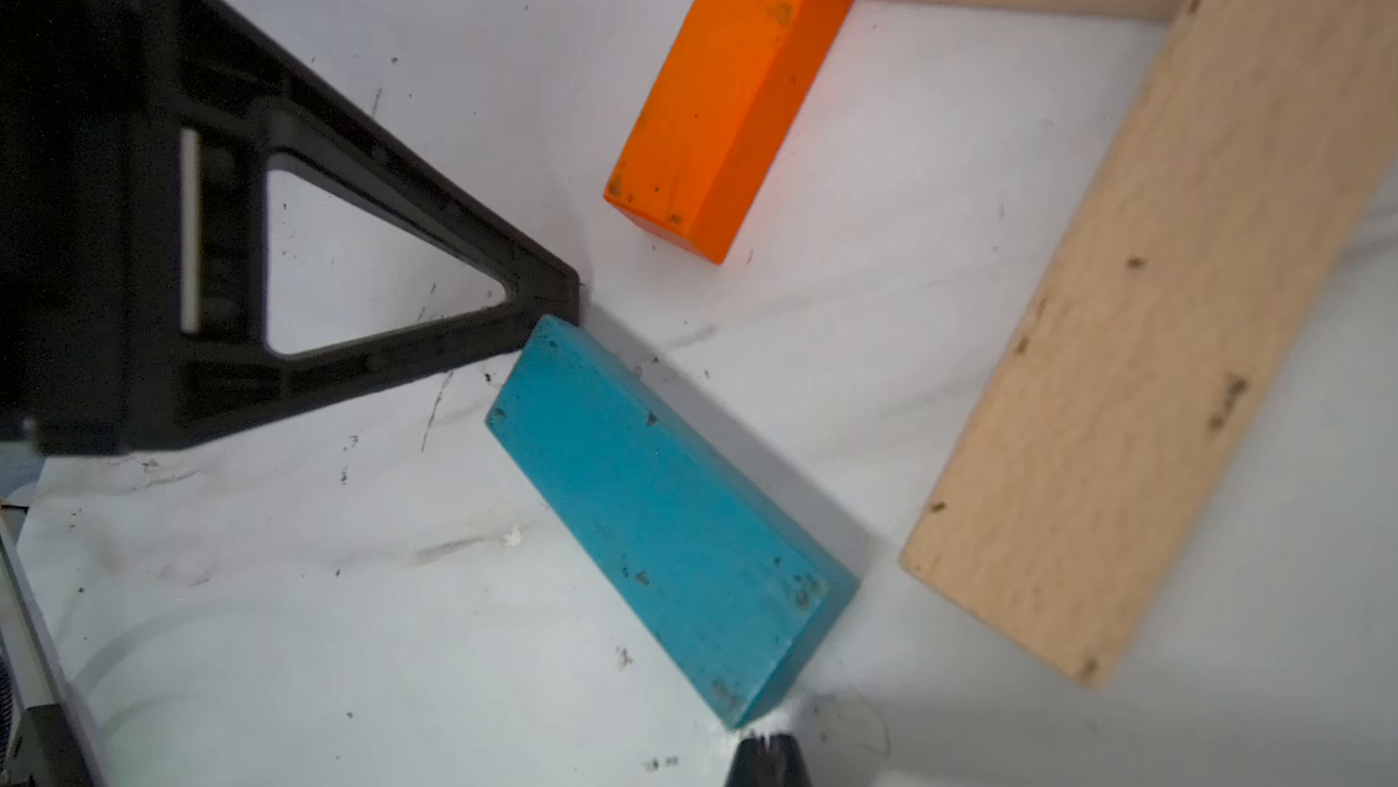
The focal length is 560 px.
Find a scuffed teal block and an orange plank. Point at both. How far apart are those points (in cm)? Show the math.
Scuffed teal block: at (739, 594), depth ≈ 9.2 cm
Orange plank: at (761, 22), depth ≈ 11.2 cm
Difference in the image plane ≈ 10.2 cm
Depth difference = 11.2 − 9.2 = 2.0 cm
Straight-line distance = √(difference in the image plane² + depth difference²) = √(10.2² + 2.0²) = 10.4 cm
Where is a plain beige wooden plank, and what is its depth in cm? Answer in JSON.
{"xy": [1296, 68], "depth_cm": 7.0}
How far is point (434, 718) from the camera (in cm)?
14.3
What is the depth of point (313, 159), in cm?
9.9
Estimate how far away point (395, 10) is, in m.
0.22
